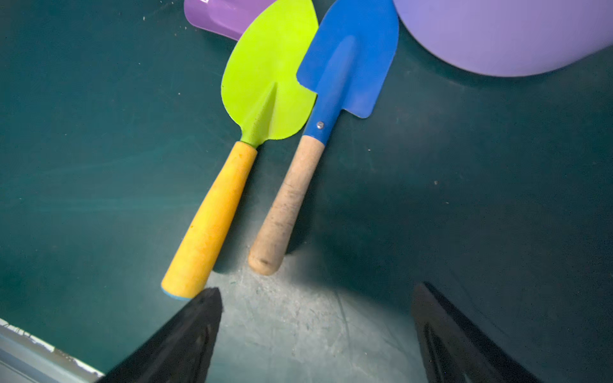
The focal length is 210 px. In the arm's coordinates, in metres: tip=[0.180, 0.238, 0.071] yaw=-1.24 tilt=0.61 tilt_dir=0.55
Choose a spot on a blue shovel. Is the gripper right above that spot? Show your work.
Blue shovel: pixel (348, 60)
Spot straight below the gripper: (326, 270)
Offset right in the picture ≈ 0.018 m
Offset up in the picture ≈ 0.144 m
Picture right, in the arm's axes = (cos(yaw), sin(yaw)) = (cos(-1.24), sin(-1.24)) = (0.325, -0.946)
Picture up, in the arm's axes = (-sin(yaw), cos(yaw)) = (0.946, 0.325)
Move = offset right * picture right + offset up * picture up = 0.018 * (0.325, -0.946) + 0.144 * (0.946, 0.325) = (0.142, 0.030) m
New position = tip + move = (0.180, 0.238) + (0.142, 0.030) = (0.322, 0.268) m
Length of the move = sqrt(0.142^2 + 0.030^2) = 0.145 m
Lined up (within 0.02 m)? 0.145 >= 0.02, so no
